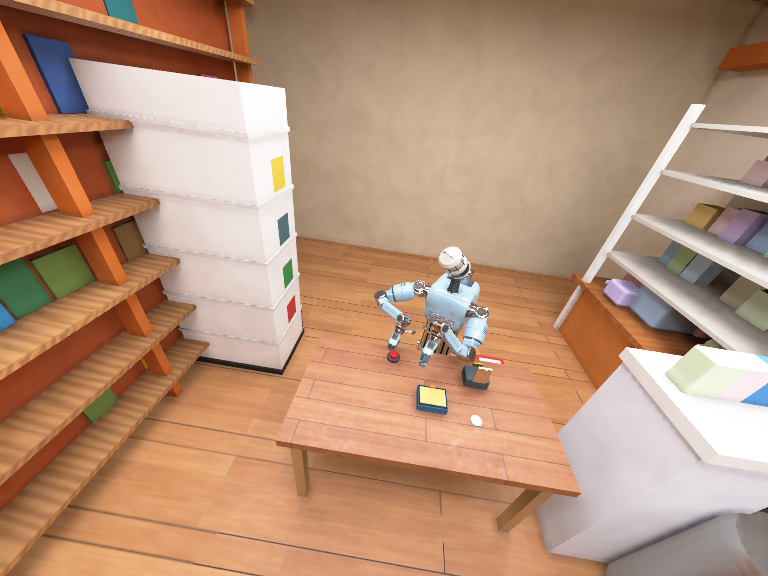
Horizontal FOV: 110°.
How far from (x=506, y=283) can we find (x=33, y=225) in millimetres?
4577

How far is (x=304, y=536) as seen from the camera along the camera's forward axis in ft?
5.062

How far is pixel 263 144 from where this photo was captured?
1.527 meters

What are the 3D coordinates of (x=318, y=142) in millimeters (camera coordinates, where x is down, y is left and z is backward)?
(-2075, 934, -3863)

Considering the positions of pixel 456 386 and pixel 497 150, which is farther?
pixel 497 150

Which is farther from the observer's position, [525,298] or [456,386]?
[525,298]

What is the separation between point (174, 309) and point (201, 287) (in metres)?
0.276

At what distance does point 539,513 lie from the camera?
1736 mm

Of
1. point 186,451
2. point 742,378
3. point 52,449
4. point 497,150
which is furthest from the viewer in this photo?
point 497,150

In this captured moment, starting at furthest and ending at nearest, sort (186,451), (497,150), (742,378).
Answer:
(497,150) → (186,451) → (742,378)

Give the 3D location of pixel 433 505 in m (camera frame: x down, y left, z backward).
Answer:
(1.393, -0.317, -1.735)

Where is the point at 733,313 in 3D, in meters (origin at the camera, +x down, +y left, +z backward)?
(0.192, -2.635, -2.042)

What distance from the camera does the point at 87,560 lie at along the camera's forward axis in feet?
4.508

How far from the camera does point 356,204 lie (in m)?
4.298

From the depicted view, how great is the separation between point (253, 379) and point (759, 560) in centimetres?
283.7

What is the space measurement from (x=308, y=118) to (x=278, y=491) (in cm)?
414.0

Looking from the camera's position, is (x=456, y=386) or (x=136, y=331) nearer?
(x=456, y=386)

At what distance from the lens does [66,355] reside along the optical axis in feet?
4.832

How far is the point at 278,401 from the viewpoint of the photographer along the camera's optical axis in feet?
7.182

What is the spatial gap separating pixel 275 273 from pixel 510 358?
2.478m

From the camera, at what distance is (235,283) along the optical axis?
190.2 cm

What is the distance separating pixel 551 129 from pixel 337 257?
337.2cm

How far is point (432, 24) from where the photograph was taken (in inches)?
120.76
